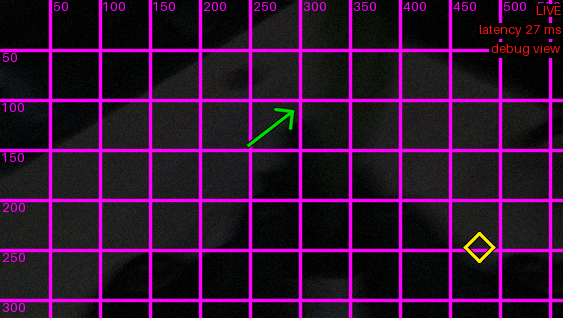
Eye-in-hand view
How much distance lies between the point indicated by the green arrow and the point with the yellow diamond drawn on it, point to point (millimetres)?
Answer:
255 mm
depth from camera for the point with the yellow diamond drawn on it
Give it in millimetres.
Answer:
375 mm
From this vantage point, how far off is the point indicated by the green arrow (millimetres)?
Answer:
430 mm
